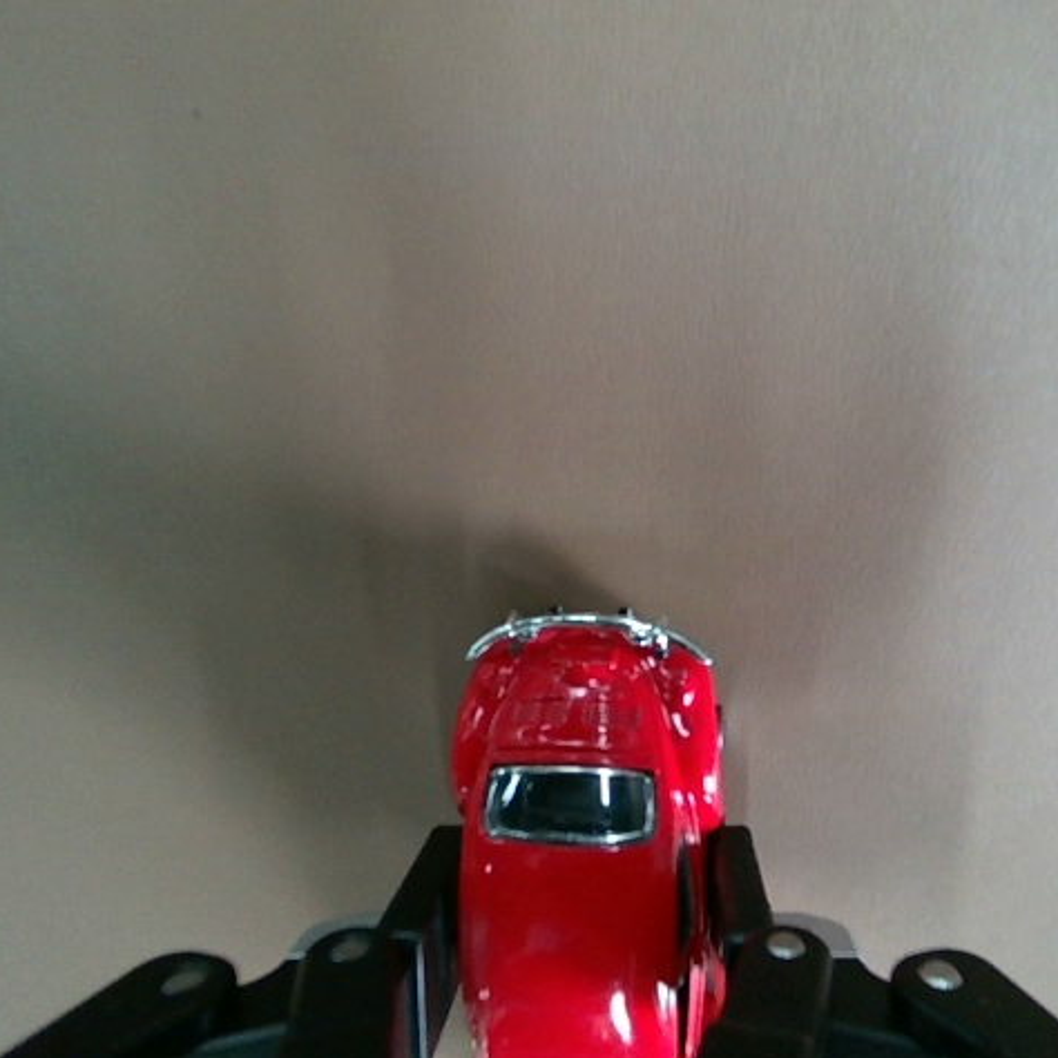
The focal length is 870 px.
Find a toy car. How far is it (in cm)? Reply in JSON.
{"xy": [588, 797], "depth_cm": 12.6}
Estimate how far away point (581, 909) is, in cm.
12.4
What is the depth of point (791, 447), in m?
0.140
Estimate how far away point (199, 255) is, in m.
0.149
